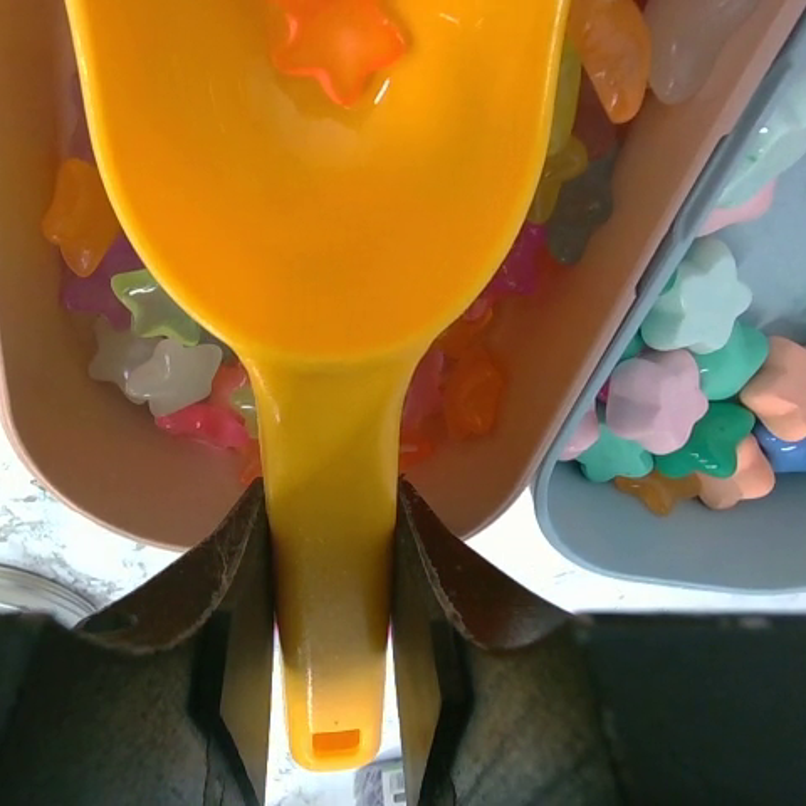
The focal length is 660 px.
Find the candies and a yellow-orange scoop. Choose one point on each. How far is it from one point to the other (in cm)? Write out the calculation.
Candies: at (338, 41), depth ≈ 8.0 cm
Yellow-orange scoop: at (314, 220), depth ≈ 8.7 cm
Gap across the image ≈ 2.0 cm
Depth gap = 8.7 - 8.0 = 0.7 cm
Distance = √(gap across the image² + depth gap²) = √(2.0² + 0.7²) = 2.1 cm
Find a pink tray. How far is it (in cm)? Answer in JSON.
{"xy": [12, 422], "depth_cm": 11.9}
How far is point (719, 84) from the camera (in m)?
0.086
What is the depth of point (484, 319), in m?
0.141
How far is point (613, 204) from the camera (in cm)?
10.8
